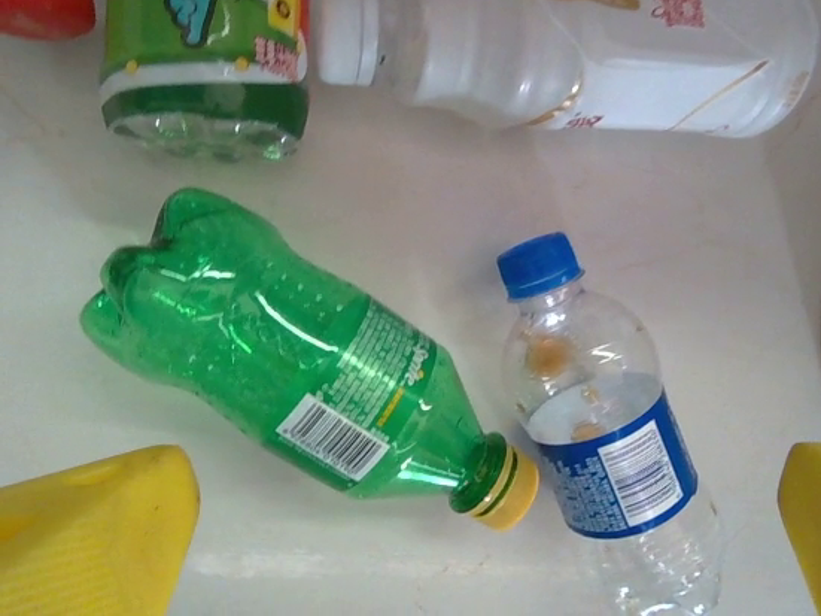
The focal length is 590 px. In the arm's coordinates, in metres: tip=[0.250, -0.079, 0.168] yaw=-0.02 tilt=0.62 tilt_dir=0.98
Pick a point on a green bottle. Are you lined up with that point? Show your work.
Green bottle: at (283, 363)
Going straight down, the gripper lands at: (378, 389)
Error right in the image ≈ -0.027 m
Error up in the image ≈ 0.009 m
Image right, in the arm's axes = (cos(yaw), sin(yaw)) = (cos(-0.02), sin(-0.02)) = (1.000, -0.020)
Image up, in the arm's axes = (-sin(yaw), cos(yaw)) = (0.020, 1.000)
Move = error right × image right + error up × image up = -0.027 × (1.000, -0.020) + 0.009 × (0.020, 1.000) = (-0.027, 0.010) m
Target = tip + move = (0.250, -0.079) + (-0.027, 0.010) = (0.223, -0.069) m
Distance to move = √((-0.027)² + 0.010²) = 0.029 m
Lined up (within 0.02 m)? 0.029 ≥ 0.02, so no
